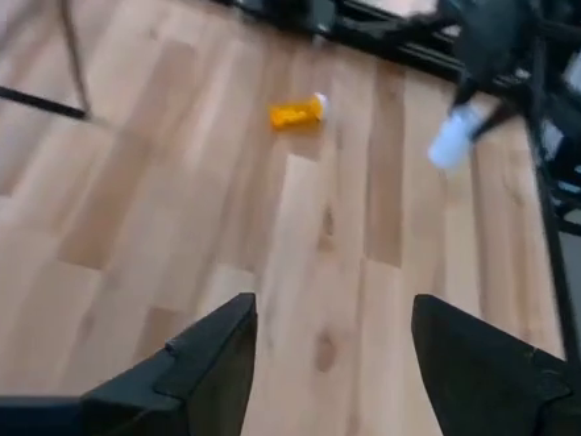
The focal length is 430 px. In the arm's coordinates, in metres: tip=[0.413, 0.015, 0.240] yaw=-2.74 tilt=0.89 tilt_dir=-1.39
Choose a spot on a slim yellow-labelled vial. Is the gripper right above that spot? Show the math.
Slim yellow-labelled vial: pixel (291, 113)
Where the gripper would land: (233, 425)
Error right in the image ≈ 0.037 m
Error up in the image ≈ 0.315 m
Image right, in the arm's axes = (cos(yaw), sin(yaw)) = (cos(-2.74), sin(-2.74)) = (-0.920, -0.391)
Image up, in the arm's axes = (-sin(yaw), cos(yaw)) = (0.391, -0.920)
Move = error right * image right + error up * image up = 0.037 * (-0.920, -0.391) + 0.315 * (0.391, -0.920) = (0.089, -0.304) m
Goal = tip + move = (0.413, 0.015) + (0.089, -0.304) = (0.502, -0.289) m
Distance to move = sqrt(0.089^2 + (-0.304)^2) = 0.317 m
Lined up (within 0.02 m)? 0.317 >= 0.02, so no
